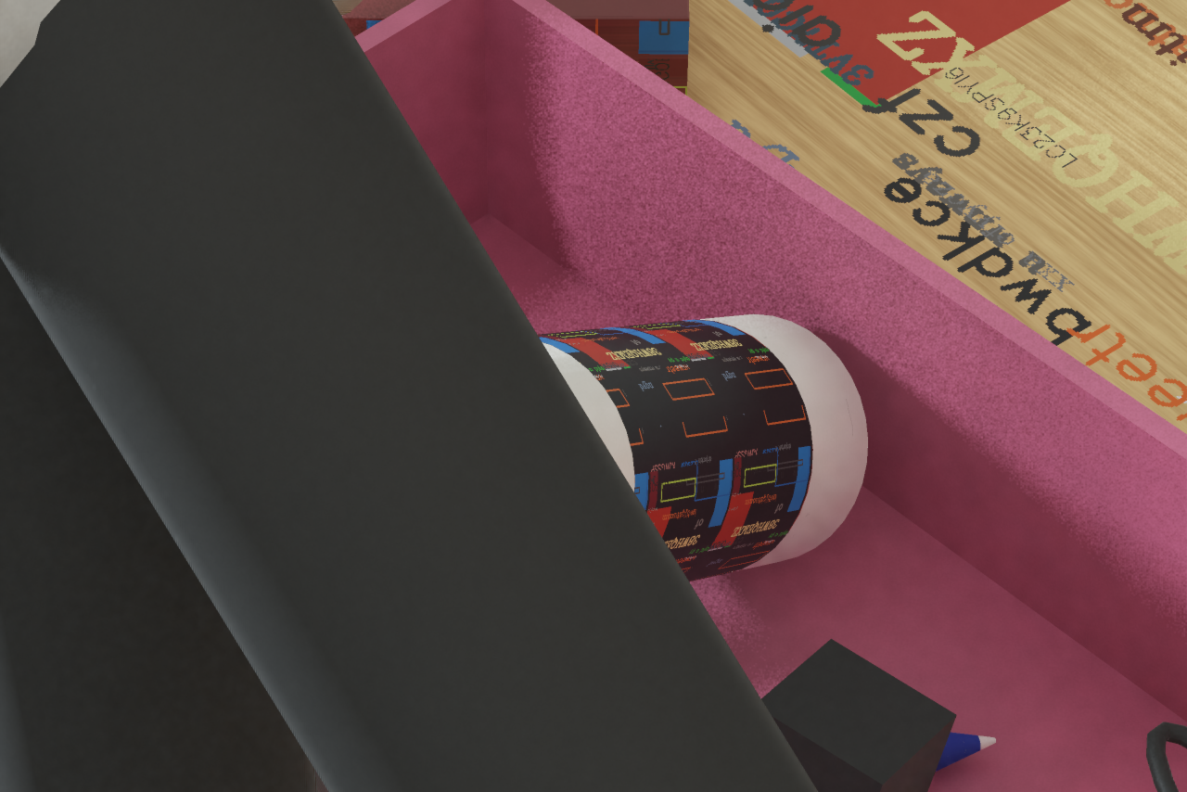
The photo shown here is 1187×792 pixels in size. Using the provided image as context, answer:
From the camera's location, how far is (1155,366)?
133.5 centimetres

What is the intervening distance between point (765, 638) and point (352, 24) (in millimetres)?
306

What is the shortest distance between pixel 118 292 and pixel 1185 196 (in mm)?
959

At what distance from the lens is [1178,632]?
1.19 meters

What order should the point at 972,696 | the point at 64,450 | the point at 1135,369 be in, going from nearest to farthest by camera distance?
the point at 64,450 < the point at 972,696 < the point at 1135,369

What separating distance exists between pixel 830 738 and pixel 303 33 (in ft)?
2.12

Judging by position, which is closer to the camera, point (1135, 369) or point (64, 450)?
point (64, 450)

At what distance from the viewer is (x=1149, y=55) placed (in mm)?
1460

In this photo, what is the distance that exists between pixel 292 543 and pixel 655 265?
32.70 inches

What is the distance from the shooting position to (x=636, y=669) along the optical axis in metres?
0.49

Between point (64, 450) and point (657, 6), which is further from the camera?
point (657, 6)

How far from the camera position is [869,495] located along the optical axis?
4.215ft

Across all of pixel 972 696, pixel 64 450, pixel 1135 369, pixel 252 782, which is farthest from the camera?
pixel 1135 369

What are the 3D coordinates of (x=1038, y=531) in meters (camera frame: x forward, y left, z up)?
(1.220, -0.153, -0.047)

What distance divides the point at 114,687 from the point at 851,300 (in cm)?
66.1

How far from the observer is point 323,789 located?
1.12m

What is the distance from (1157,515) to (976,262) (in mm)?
231

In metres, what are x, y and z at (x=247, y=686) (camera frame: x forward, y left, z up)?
(0.614, 0.060, -0.050)

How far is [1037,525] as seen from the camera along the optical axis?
1.22 metres

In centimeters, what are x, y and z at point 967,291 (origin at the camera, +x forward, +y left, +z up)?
(119.1, -12.6, 3.5)

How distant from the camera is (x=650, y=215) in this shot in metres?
1.30

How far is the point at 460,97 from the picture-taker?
1332 mm
